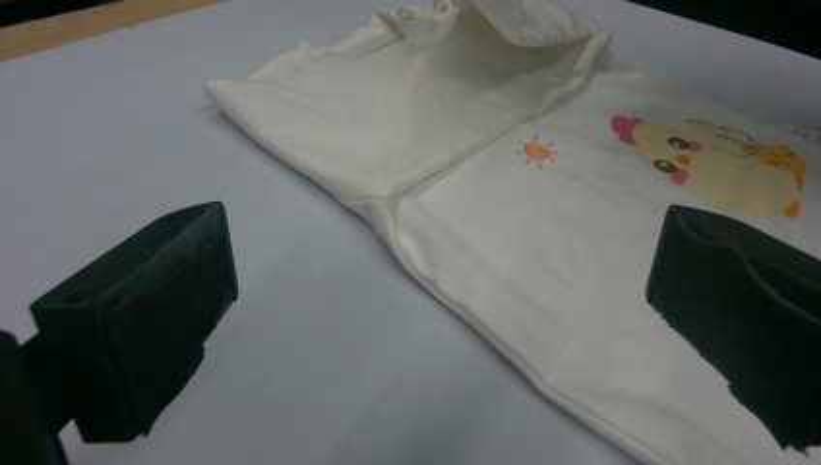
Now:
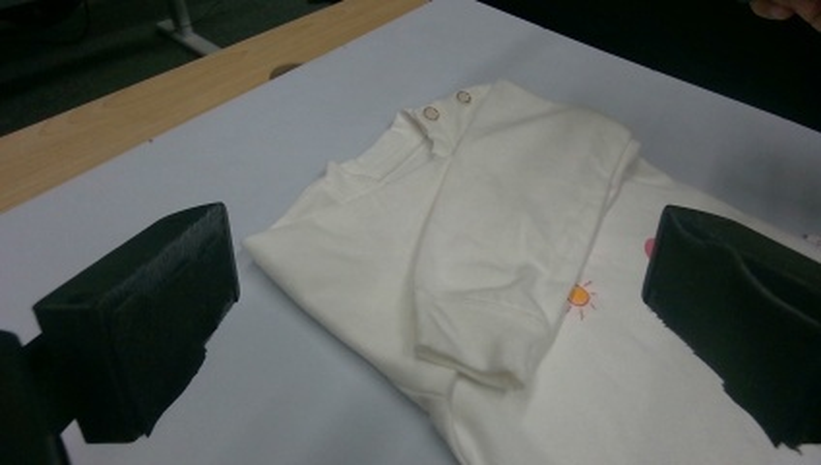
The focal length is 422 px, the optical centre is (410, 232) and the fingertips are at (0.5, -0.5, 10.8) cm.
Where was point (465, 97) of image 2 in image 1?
[441, 6]
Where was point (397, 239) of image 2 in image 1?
[360, 99]
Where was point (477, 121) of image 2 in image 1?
[449, 25]
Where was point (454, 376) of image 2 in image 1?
[396, 189]
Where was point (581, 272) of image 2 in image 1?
[542, 136]
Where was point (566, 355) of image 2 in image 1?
[519, 193]
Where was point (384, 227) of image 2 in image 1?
[348, 90]
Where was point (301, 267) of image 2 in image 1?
[259, 107]
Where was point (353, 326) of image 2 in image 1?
[302, 153]
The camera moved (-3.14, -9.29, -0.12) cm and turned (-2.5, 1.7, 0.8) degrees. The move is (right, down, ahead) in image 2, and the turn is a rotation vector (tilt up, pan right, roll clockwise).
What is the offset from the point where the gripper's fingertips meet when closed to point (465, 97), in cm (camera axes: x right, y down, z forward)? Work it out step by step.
In image 1: (441, 6)
Lens distortion: small
Corrected for the turn = (441, 6) rotated by (2.5, -1.7, -0.8) degrees = (426, -18)
Shift in y = -18 - 97 = -115 px
Pixels from centre = -18 - 232 = -250 px
Depth = (focal length * move down - pixels from centre * move ahead) / shift = (422 * (-9.29) - (-250) * (-0.12)) / (-115) = (-3920.38 - 30) / (-115) = -3950.38 / (-115) = 34.4 cm
Right of the camera = (x - centre x) * depth / focal length = (465 - 410) * 34.4 / 422 = 4.5 cm
Down from the camera = (y - centre y) * depth / focal length = (97 - 232) * 34.4 / 422 = -11.0 cm
From the fingertips = (right, down, depth) - fingertips = (4.5, -11.0, 34.4) - (0.5, -0.5, 10.8) = (4.0, -10.5, 23.6) cm
Between the fingers? no
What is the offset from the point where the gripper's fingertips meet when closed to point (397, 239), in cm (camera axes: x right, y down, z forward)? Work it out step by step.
In image 1: (360, 99)
Lens distortion: small
Corrected for the turn = (360, 99) rotated by (2.5, -1.7, -0.8) degrees = (344, 79)
Shift in y = 79 - 239 = -160 px
Pixels from centre = 79 - 232 = -153 px
Depth = (focal length * move down - pixels from centre * move ahead) / shift = (422 * (-9.29) - (-153) * (-0.12)) / (-160) = (-3920.38 - 18.36) / (-160) = -3938.74 / (-160) = 24.6 cm
Right of the camera = (x - centre x) * depth / focal length = (397 - 410) * 24.6 / 422 = -0.8 cm
Down from the camera = (y - centre y) * depth / focal length = (239 - 232) * 24.6 / 422 = 0.4 cm
From the fingertips = (right, down, depth) - fingertips = (-0.8, 0.4, 24.6) - (0.5, -0.5, 10.8) = (-1.3, 0.9, 13.8) cm
Between the fingers? no
